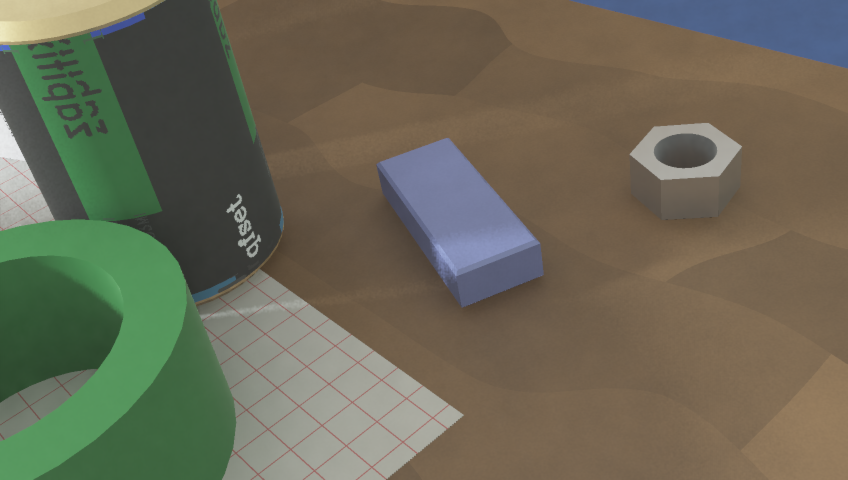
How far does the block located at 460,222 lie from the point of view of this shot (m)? 0.325
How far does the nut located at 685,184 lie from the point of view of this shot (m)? 0.324
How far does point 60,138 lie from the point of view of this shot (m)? 0.290
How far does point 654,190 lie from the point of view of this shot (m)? 0.331
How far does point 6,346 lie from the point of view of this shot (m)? 0.308
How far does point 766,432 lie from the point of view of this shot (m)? 0.260
